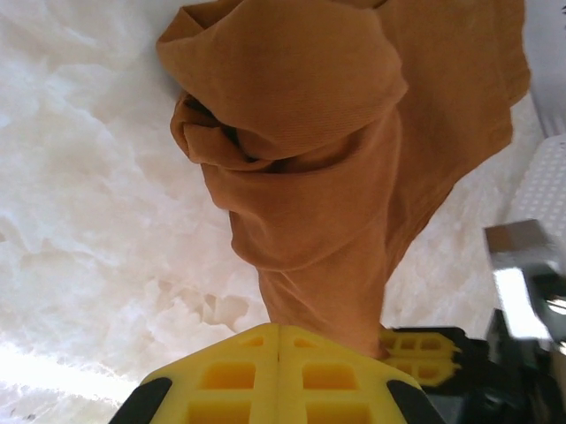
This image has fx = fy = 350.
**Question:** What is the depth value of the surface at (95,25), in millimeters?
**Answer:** Approximately 177 mm

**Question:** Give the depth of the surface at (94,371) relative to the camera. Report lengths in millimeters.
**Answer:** Approximately 212 mm

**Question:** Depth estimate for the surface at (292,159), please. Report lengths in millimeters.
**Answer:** Approximately 136 mm

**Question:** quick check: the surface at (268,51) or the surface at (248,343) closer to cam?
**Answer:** The surface at (248,343)

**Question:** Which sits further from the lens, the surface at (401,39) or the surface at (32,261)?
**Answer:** The surface at (401,39)

